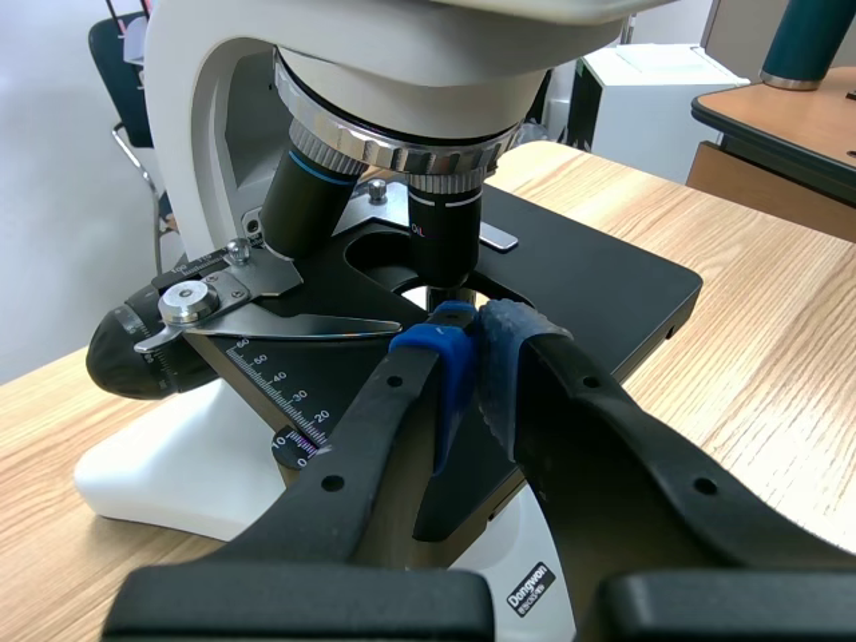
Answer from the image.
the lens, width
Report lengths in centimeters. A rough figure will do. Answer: about 2 cm
